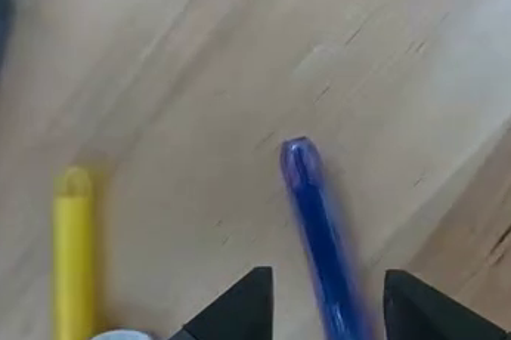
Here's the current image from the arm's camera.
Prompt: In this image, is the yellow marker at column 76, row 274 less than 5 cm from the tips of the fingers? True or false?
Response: false

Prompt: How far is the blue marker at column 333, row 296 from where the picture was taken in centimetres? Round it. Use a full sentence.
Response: Looking through the camera, the blue marker at column 333, row 296 is about 12 cm away.

